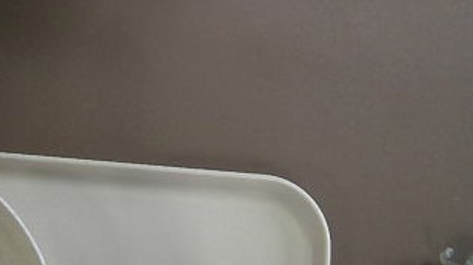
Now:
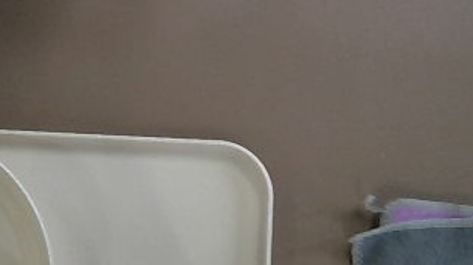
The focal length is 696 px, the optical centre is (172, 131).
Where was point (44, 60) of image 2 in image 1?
[53, 70]
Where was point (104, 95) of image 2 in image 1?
[126, 115]
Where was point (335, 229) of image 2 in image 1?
out of view
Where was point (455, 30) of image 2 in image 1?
out of view
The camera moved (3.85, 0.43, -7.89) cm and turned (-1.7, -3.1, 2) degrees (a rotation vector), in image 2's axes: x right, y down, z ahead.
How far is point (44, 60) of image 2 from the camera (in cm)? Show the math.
Same point in image 1: (53, 70)
Lens distortion: small
With the camera's turn undone = (53, 70) rotated by (1.7, 3.1, -2) degrees = (89, 53)
Parallax in x = 89 - 44 = 45 px
Pixels from centre = 89 - 172 = -83 px
Depth = (focal length · move right - pixels from centre · move ahead) / parallax = (696 · 3.85 - (-83) · (-7.89)) / 45 = (2679.6 - 654.87) / 45 = 2024.73 / 45 = 45.0 cm
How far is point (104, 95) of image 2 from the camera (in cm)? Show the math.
Same point in image 1: (126, 115)
Lens distortion: small
With the camera's turn undone = (126, 115) rotated by (1.7, 3.1, -2) degrees = (163, 95)
Parallax in x = 163 - 104 = 59 px
Pixels from centre = 163 - 172 = -9 px
Depth = (focal length · move right - pixels from centre · move ahead) / parallax = (696 · 3.85 - (-9) · (-7.89)) / 59 = (2679.6 - 71.01) / 59 = 2608.59 / 59 = 44.2 cm
